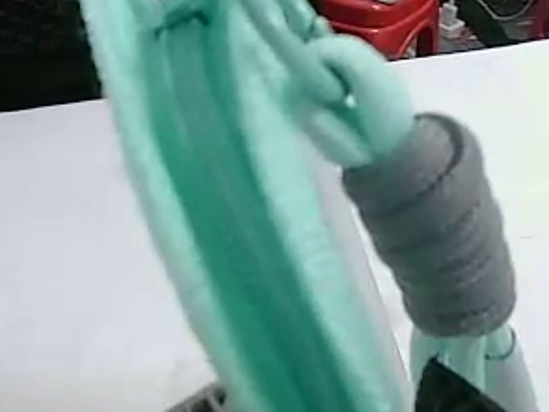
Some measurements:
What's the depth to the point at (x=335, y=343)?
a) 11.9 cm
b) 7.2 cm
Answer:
a
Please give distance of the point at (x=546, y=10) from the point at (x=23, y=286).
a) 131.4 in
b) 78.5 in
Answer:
b
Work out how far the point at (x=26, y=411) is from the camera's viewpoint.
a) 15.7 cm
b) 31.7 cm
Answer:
b
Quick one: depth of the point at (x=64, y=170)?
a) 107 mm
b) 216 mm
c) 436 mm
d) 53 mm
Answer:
c
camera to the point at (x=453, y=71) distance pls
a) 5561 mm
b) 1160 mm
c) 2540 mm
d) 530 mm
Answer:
d
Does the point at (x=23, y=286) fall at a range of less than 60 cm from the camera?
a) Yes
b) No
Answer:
a
